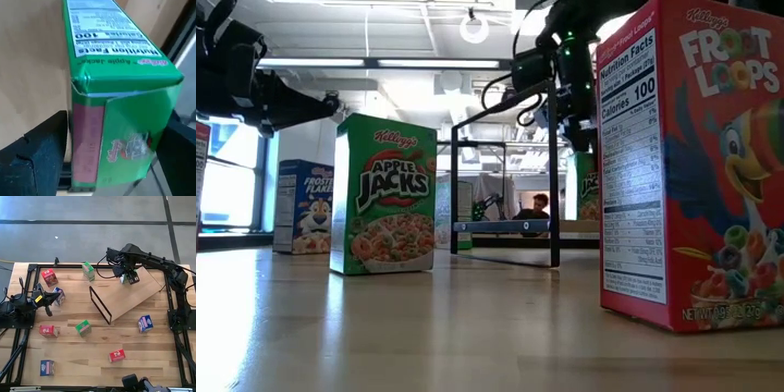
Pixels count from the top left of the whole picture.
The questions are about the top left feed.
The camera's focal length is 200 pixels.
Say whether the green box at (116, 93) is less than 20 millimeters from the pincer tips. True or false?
False.
